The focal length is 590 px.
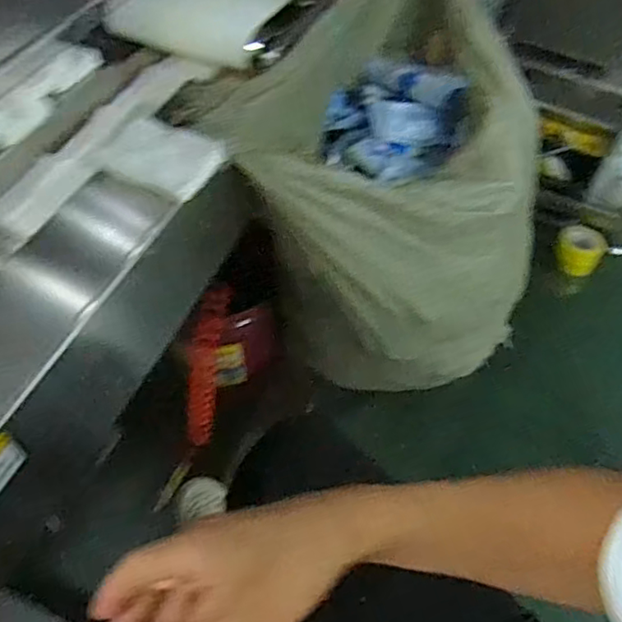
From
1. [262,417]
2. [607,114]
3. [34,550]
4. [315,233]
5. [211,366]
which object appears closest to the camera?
[315,233]

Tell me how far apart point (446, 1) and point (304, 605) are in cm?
100.3

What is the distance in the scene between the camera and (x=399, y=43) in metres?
1.07

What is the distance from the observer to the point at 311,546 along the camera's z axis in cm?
34.6

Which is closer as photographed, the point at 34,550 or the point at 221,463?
the point at 34,550

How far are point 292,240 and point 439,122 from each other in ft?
1.23

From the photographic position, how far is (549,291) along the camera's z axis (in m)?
1.99

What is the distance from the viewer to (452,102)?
0.95 metres

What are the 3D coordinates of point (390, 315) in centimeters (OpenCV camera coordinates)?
(11.8, 0.6, 87.9)

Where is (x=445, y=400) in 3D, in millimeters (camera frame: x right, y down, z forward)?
(287, 190, 1269)

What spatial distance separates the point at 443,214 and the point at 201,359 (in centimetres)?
59.9

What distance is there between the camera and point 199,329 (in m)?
1.17

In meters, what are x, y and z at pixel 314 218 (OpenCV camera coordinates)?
(0.004, -0.112, 0.717)

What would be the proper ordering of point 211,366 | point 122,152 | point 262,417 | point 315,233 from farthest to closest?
point 262,417 → point 211,366 → point 315,233 → point 122,152

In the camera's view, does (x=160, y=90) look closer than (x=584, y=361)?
Yes

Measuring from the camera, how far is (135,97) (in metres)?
0.73

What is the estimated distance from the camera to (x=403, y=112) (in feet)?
3.12

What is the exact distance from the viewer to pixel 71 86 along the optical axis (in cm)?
66.4

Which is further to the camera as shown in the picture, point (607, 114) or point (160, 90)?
point (607, 114)

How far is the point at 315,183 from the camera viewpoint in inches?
27.10

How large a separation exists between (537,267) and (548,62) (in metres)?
0.68

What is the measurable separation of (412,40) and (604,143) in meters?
1.20

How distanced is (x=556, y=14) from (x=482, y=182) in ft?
3.23
